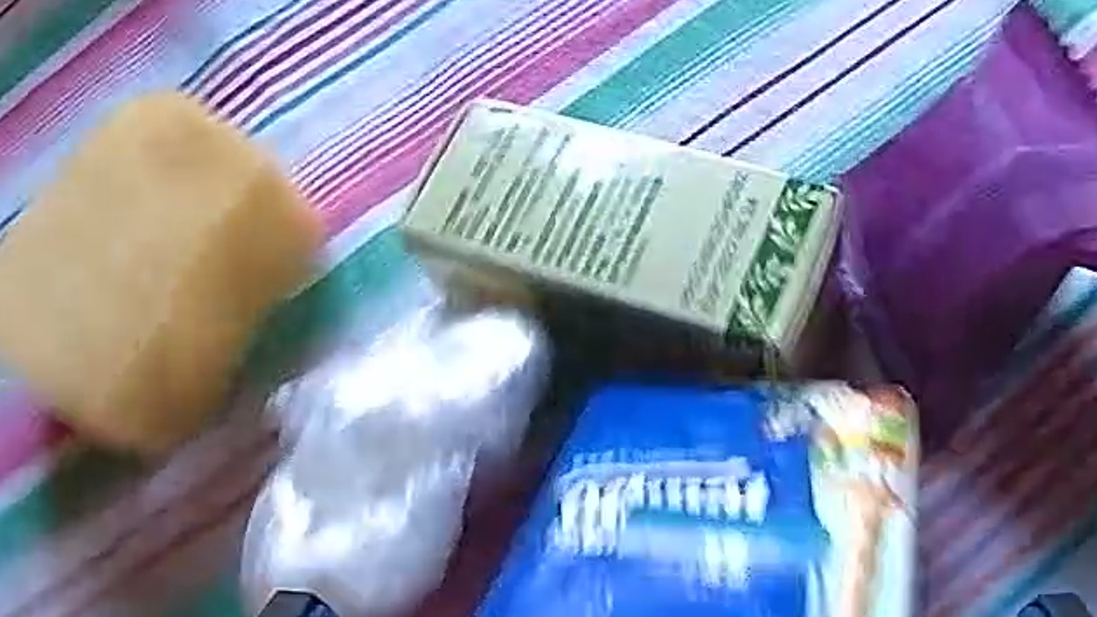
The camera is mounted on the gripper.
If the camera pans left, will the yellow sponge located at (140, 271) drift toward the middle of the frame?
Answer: Yes.
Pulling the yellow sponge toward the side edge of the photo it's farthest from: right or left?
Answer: Right.
